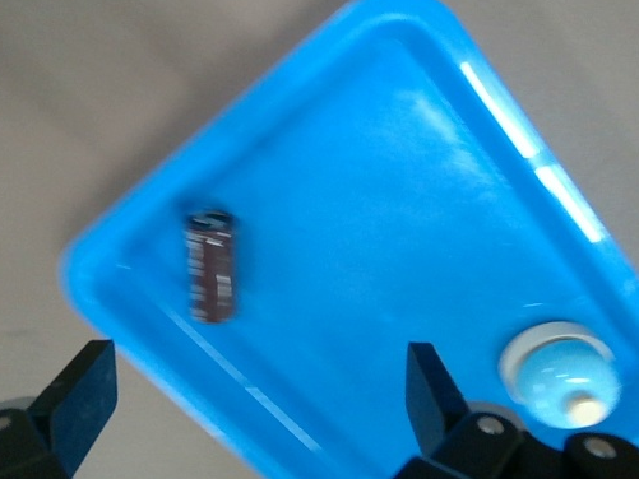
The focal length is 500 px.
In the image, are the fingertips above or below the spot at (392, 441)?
above

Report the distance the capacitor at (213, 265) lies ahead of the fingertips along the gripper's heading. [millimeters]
115 millimeters

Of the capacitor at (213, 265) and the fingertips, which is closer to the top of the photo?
the capacitor at (213, 265)

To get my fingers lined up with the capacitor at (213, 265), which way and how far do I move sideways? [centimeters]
left by 3.4 centimeters

